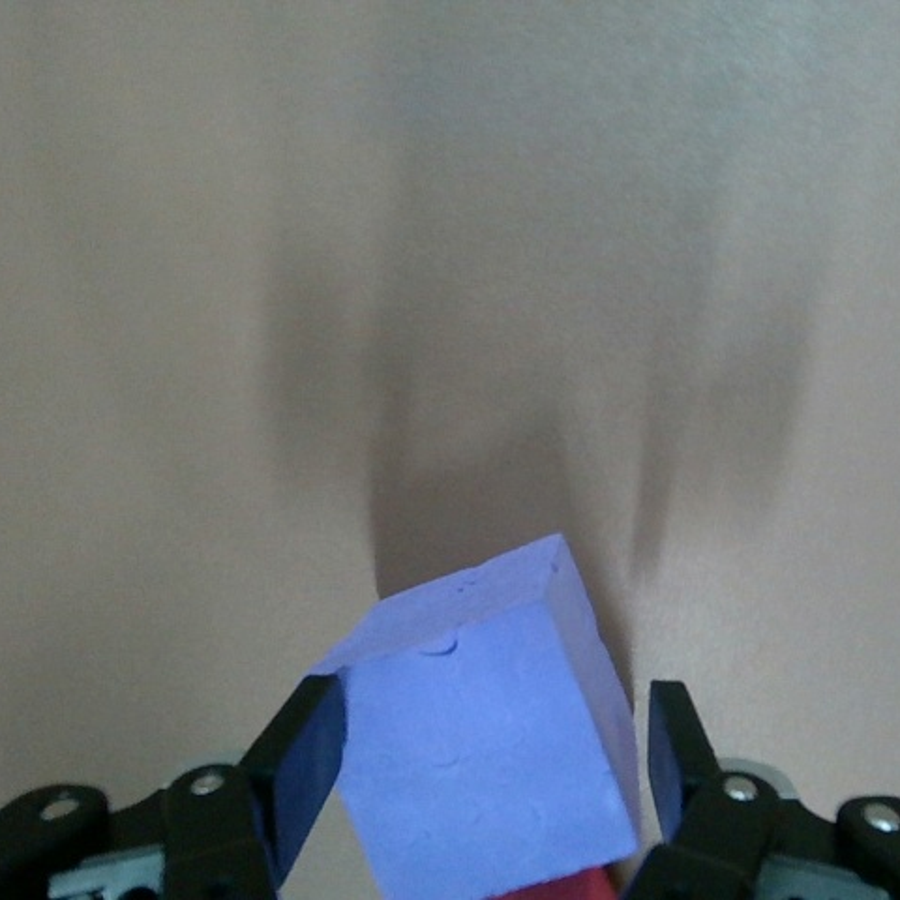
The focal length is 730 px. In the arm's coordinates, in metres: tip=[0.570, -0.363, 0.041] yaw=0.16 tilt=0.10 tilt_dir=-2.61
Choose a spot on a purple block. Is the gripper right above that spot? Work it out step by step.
Purple block: pixel (490, 773)
Where the gripper would land: (494, 732)
Error right in the picture ≈ 0.001 m
Error up in the picture ≈ -0.002 m
Picture right, in the arm's axes = (cos(yaw), sin(yaw)) = (cos(0.16), sin(0.16)) = (0.987, 0.159)
Picture up, in the arm's axes = (-sin(yaw), cos(yaw)) = (-0.159, 0.987)
Move = error right × picture right + error up × picture up = 0.001 × (0.987, 0.159) + (-0.002) × (-0.159, 0.987) = (0.001, -0.002) m
Goal = tip + move = (0.570, -0.363) + (0.001, -0.002) = (0.571, -0.365) m
Length of the move = √(0.001² + (-0.002)²) = 0.002 m
Lined up (within 0.02 m)? 0.002 < 0.02, so yes
